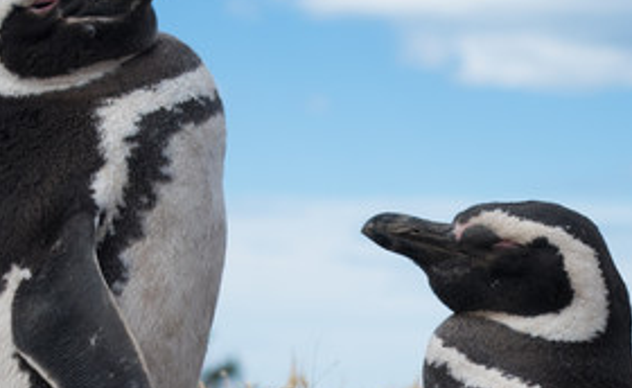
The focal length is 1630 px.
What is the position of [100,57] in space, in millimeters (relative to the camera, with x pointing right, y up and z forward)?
(-703, 446, 5280)

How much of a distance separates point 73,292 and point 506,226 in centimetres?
155

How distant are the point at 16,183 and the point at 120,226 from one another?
0.36m

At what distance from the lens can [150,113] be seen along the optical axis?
507cm

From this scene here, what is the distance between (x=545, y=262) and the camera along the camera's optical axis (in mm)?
5387

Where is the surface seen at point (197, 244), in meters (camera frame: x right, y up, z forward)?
(-0.37, -0.16, 5.01)

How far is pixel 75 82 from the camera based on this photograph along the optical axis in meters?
5.23

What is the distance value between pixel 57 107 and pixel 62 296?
2.41ft

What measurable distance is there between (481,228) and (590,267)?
38 cm

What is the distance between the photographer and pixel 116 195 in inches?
193

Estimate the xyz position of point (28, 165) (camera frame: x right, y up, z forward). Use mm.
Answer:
(-893, 87, 5011)

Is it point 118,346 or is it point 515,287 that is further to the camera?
point 515,287

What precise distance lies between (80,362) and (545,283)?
163 cm

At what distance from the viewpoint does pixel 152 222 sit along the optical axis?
4.93 metres

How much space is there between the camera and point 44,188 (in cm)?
492

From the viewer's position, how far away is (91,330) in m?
4.61

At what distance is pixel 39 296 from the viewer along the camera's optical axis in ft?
15.5

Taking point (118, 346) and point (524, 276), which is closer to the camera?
point (118, 346)

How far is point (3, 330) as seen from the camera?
4.80 m

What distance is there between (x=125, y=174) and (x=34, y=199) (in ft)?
0.93
